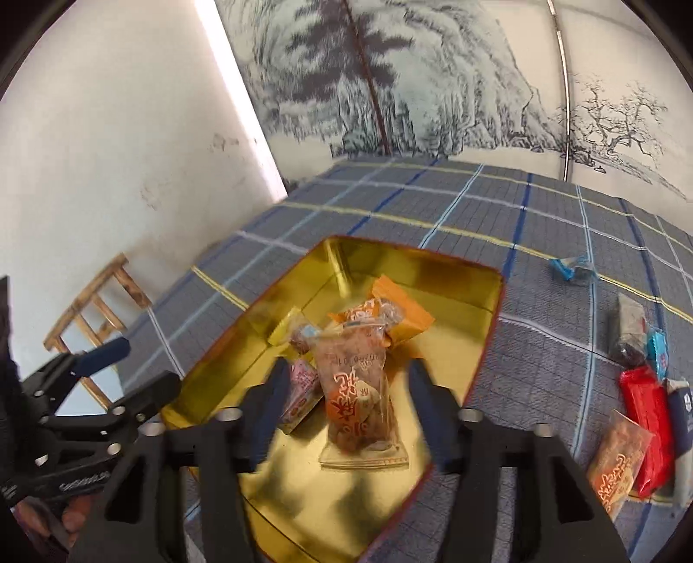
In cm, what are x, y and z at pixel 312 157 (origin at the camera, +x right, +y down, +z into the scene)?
(-11.9, -46.9, 83.0)

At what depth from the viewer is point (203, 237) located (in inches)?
35.39

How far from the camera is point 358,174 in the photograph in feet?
1.740

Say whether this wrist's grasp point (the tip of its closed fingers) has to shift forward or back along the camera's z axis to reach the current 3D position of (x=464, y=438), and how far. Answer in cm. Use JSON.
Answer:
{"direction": "back", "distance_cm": 6.2}

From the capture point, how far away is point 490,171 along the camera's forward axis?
423 millimetres

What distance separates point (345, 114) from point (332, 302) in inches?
25.52

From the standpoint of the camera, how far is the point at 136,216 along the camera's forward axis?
664mm

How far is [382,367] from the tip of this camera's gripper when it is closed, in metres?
0.040

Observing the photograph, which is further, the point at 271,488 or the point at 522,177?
the point at 522,177

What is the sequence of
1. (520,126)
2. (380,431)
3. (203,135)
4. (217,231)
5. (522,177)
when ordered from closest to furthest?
(380,431)
(522,177)
(520,126)
(203,135)
(217,231)

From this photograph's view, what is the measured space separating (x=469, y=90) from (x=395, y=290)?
0.574 m

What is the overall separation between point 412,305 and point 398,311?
1.1 centimetres

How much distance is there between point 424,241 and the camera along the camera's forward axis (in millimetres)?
304

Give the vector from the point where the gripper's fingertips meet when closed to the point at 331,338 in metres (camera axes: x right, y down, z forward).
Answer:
(-0.012, -0.005, 0.058)

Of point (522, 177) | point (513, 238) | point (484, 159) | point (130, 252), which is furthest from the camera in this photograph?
point (130, 252)

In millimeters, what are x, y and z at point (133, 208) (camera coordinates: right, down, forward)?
(-719, -285, 646)

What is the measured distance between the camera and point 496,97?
1.345 feet

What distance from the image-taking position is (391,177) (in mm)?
481

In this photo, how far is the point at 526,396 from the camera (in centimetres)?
14.9

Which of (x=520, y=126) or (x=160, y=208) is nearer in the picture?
(x=520, y=126)

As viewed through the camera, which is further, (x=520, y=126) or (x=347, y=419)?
(x=520, y=126)

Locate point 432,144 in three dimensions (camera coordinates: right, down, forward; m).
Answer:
(0.221, -0.391, 0.594)

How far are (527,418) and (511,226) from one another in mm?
245

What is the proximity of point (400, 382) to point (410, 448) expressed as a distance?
53 mm

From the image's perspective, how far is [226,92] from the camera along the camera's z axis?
2.385 feet

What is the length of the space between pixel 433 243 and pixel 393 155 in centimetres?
50.9

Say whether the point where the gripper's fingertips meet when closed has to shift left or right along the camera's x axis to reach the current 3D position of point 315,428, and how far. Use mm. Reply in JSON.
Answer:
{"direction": "left", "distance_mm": 25}
